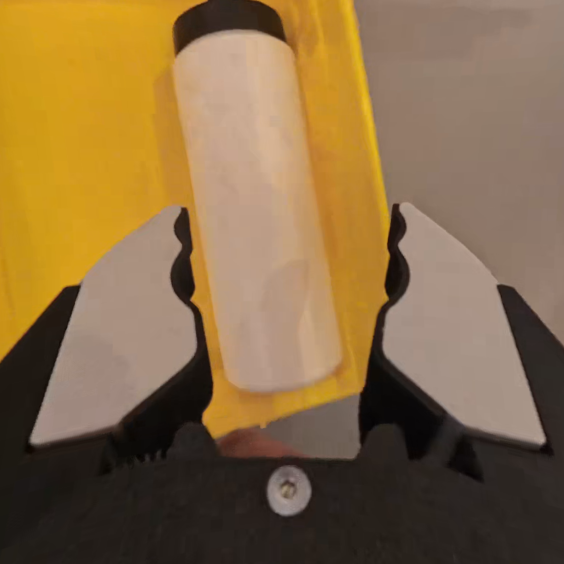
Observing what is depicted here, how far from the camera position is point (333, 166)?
0.20 metres

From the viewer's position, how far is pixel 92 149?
0.23m

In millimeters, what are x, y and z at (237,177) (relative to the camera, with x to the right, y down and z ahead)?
(-23, -55, 186)

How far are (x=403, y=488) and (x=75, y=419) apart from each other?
5.2 centimetres

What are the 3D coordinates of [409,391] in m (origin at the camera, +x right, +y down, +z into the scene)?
(0.023, 0.019, 0.068)

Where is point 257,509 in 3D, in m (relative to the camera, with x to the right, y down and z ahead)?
(-0.003, 0.028, 0.052)

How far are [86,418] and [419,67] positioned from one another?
32.0cm

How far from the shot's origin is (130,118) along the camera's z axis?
231 mm

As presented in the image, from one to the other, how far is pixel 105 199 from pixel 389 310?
212mm

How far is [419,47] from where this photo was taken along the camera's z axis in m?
0.27

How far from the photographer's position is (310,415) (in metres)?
0.29

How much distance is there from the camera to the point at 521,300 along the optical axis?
8.4cm

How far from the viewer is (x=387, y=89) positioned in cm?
27.0

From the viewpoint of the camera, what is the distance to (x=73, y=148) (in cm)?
22.6

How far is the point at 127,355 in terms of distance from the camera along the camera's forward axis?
2.97 inches
